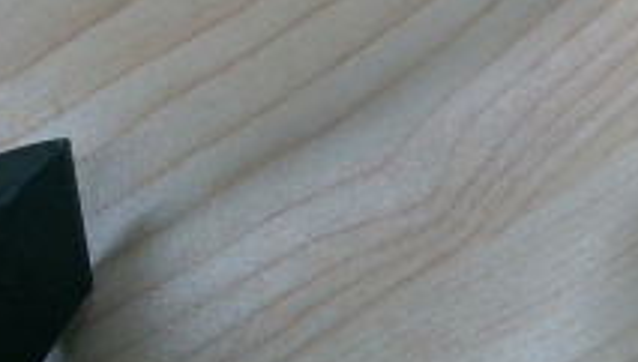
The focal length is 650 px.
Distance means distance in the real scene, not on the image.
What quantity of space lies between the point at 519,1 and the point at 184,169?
6.3cm

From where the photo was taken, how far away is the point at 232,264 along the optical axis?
94 mm

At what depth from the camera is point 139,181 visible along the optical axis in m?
0.099

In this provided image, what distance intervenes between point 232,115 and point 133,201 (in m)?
0.020

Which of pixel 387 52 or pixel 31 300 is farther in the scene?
pixel 387 52

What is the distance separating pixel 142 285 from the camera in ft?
0.305

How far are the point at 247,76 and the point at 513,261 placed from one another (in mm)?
50

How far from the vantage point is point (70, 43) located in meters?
0.108

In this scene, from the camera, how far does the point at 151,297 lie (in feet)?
0.303

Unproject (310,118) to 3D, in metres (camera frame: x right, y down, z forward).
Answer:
(-0.001, -0.010, 0.103)

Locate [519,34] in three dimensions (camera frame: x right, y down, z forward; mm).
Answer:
(34, -25, 108)

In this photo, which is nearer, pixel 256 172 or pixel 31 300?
pixel 31 300

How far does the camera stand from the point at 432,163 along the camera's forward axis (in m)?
0.099

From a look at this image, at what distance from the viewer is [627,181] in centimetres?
9.7

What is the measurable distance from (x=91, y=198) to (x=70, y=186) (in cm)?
1.9

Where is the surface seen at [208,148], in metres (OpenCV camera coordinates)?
(-0.017, -0.005, 0.101)

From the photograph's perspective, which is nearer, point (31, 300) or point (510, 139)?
point (31, 300)

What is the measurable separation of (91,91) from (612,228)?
0.083m

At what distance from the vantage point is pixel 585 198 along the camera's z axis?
96mm

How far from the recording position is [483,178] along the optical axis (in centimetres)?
9.8

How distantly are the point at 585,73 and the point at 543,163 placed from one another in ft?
0.061
